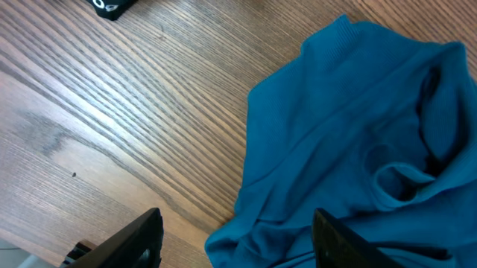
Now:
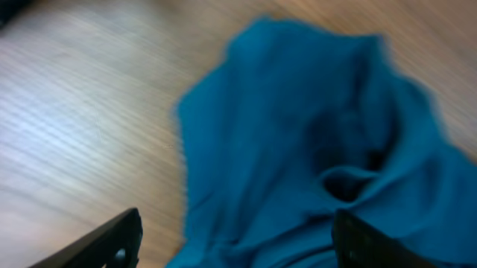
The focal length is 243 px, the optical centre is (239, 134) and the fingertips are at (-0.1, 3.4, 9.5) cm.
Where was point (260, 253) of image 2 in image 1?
[301, 237]
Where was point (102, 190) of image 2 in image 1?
[167, 159]
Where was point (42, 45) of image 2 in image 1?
[142, 28]
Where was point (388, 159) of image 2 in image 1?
[449, 166]
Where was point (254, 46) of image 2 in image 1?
[327, 46]
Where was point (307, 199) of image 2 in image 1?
[357, 193]
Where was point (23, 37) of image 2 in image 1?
[128, 21]
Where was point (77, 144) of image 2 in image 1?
[154, 116]
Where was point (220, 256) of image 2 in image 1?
[261, 234]
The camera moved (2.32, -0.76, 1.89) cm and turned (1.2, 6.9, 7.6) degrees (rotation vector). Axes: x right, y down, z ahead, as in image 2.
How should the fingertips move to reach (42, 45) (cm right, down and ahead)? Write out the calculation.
Match in image 1: (142, 28)
Lens distortion: small
Corrected for the turn = (142, 28) rotated by (-1.2, -6.9, -7.6) degrees = (93, 44)
Disparity in x = 93 - 42 = 51 px
Pixels from centre = 93 - 239 = -146 px
Depth = (focal length * move right - pixels from centre * move ahead) / disparity = (243 * 2.32 - (-146) * 1.89) / 51 = (563.76 - (-275.94)) / 51 = 839.7 / 51 = 16.5 cm
Right of the camera: about -13.6 cm
Down from the camera: about -6.2 cm
Offset = (right, down, depth) - fingertips = (-13.6, -6.2, 16.5) - (-0.1, 3.4, 9.5) = (-13.5, -9.6, 7.0) cm
Between the fingers? no
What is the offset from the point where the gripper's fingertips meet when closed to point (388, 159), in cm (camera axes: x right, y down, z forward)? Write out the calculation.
Match in image 1: (449, 166)
Lens distortion: small, but there's too little parallax to triangulate reliably
Depth: about 19.9 cm
Right of the camera: about 12.4 cm
Down from the camera: about 2.1 cm
Offset = (right, down, depth) - fingertips = (12.4, 2.1, 19.9) - (-0.1, 3.4, 9.5) = (12.5, -1.3, 10.4) cm
Between the fingers? no
